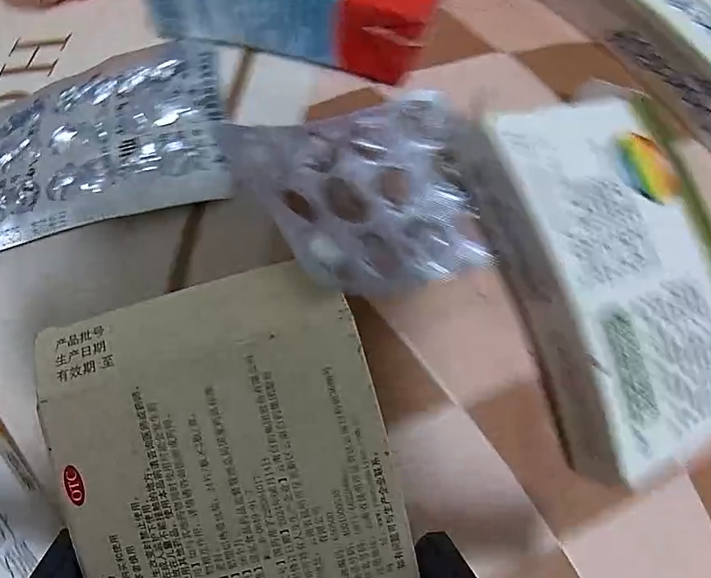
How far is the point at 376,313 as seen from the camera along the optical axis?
0.474ft

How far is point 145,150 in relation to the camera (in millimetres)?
153

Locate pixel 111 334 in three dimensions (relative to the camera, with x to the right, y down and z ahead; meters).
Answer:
(-0.048, 0.008, 0.093)

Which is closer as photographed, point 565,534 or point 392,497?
point 392,497

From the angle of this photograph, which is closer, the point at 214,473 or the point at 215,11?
the point at 214,473

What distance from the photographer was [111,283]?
143mm

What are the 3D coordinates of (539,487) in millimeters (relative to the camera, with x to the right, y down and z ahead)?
(57, 55, 136)

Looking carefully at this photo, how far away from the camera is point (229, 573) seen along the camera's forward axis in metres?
0.085

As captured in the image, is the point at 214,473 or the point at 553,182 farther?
the point at 553,182

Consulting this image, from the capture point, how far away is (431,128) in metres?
0.149

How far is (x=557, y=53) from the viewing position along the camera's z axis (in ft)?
0.576

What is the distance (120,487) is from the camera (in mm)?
85

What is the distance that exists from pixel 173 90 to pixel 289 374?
11.7 centimetres

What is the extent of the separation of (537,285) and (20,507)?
16.6 centimetres

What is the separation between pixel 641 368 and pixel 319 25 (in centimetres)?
13.3

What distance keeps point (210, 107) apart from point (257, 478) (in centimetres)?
12.3

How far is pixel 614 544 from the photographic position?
133 millimetres

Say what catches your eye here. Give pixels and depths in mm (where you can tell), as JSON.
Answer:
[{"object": "crumpled blister pack", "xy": [371, 190]}, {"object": "printed medicine leaflet", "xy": [247, 545], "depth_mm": 87}, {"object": "silver blister sheet", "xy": [76, 148], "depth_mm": 152}]
